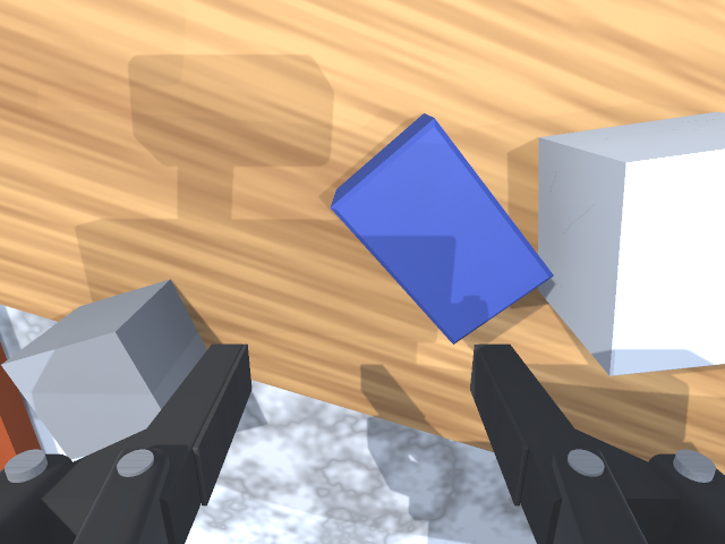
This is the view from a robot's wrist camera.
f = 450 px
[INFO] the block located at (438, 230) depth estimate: 12.6 cm
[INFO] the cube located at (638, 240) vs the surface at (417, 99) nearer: the cube located at (638, 240)
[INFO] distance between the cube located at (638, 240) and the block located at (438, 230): 4.8 cm
